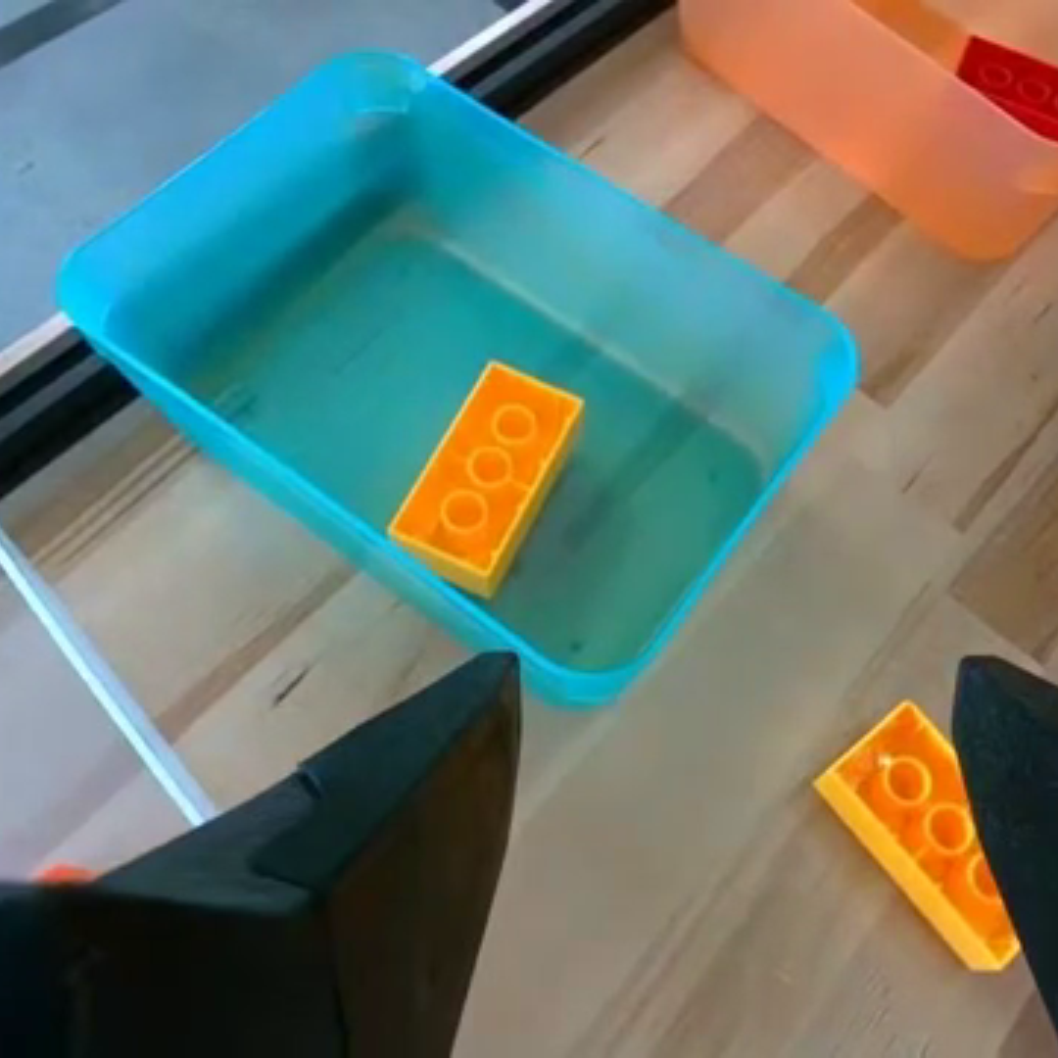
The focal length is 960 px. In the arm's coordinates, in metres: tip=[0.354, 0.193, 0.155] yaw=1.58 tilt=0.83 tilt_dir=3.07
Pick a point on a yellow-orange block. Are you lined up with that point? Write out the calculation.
Yellow-orange block: at (891, 792)
Where the gripper would land if it went straight down: (650, 889)
Offset right in the picture ~ 0.062 m
Offset up in the picture ~ 0.023 m
Picture right, in the arm's axes = (cos(yaw), sin(yaw)) = (cos(1.58), sin(1.58)) = (-0.009, 1.000)
Picture up, in the arm's axes = (-sin(yaw), cos(yaw)) = (-1.000, -0.009)
Move = offset right * picture right + offset up * picture up = 0.062 * (-0.009, 1.000) + 0.023 * (-1.000, -0.009) = (-0.024, 0.062) m
Goal = tip + move = (0.354, 0.193) + (-0.024, 0.062) = (0.330, 0.255) m
Length of the move = sqrt((-0.024)**2 + 0.062**2) = 0.066 m
Lined up (within 0.02 m)? 0.066 >= 0.02, so no
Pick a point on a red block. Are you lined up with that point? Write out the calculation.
Red block: at (1056, 101)
Where the gripper would land if it went straight down: (650, 889)
Offset right in the picture ~ 0.156 m
Offset up in the picture ~ 0.296 m
Picture right, in the arm's axes = (cos(yaw), sin(yaw)) = (cos(1.58), sin(1.58)) = (-0.009, 1.000)
Picture up, in the arm's axes = (-sin(yaw), cos(yaw)) = (-1.000, -0.009)
Move = offset right * picture right + offset up * picture up = 0.156 * (-0.009, 1.000) + 0.296 * (-1.000, -0.009) = (-0.297, 0.153) m
Goal = tip + move = (0.354, 0.193) + (-0.297, 0.153) = (0.057, 0.346) m
Length of the move = sqrt((-0.297)**2 + 0.153**2) = 0.334 m
Lined up (within 0.02 m)? 0.334 >= 0.02, so no
